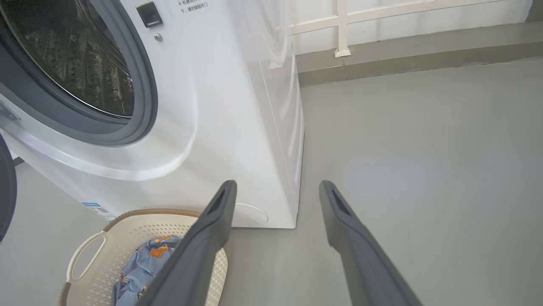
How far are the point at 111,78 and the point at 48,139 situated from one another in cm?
22.0

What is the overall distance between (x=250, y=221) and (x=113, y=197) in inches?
13.36

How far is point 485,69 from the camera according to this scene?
0.808 metres

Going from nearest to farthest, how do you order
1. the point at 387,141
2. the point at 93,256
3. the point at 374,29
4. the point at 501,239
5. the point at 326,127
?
the point at 501,239 → the point at 93,256 → the point at 387,141 → the point at 326,127 → the point at 374,29

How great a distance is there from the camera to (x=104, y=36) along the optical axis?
0.553 metres

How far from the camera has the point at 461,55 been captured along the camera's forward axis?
0.847m

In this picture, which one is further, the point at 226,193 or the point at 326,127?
the point at 326,127

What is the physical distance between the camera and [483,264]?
35.4cm

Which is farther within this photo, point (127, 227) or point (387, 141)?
point (387, 141)

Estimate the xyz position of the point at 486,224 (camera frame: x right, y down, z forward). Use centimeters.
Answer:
(43.5, 14.5, 40.0)

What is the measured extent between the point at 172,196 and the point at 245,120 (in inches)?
11.37

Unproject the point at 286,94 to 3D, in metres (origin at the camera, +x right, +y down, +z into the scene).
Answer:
(0.032, -0.116, 0.423)

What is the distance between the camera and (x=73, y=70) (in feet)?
1.552

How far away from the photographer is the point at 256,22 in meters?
0.259

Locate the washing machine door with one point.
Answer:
[5,191]

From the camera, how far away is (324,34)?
99.3 cm

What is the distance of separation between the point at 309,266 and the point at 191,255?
43.3 centimetres

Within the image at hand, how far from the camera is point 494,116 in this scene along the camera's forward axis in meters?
0.608

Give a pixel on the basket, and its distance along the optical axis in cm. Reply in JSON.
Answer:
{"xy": [139, 213], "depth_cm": 47.2}
